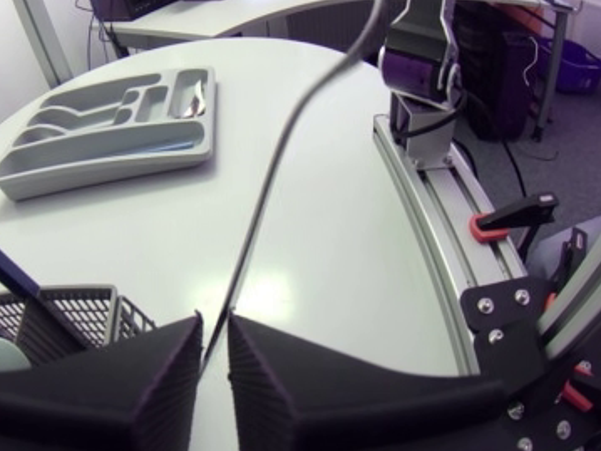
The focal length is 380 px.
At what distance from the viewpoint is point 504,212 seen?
0.328m

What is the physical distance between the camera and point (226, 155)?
506 mm

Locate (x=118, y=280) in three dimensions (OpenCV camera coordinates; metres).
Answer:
(-0.193, 0.061, 0.369)

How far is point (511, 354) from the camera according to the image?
22.5 cm

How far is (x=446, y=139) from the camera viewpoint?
1.328 feet

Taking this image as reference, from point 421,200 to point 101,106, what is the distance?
0.617 meters

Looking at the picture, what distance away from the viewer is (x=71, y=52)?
1127mm

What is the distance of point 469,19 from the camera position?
1561mm

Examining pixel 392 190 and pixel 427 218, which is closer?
pixel 427 218

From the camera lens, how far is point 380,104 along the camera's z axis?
0.576m

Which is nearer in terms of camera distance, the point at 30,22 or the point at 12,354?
the point at 12,354

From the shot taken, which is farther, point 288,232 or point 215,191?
point 215,191

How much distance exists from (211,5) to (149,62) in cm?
49.6

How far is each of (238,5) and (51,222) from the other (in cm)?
96.7

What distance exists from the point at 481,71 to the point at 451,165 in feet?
5.556

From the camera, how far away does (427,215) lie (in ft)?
1.181

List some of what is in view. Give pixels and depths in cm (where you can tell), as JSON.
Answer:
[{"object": "thin fork", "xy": [196, 104]}, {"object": "grey organizer", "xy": [113, 126], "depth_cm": 49.8}]

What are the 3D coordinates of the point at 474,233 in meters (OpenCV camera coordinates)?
(0.168, 0.008, 0.337)
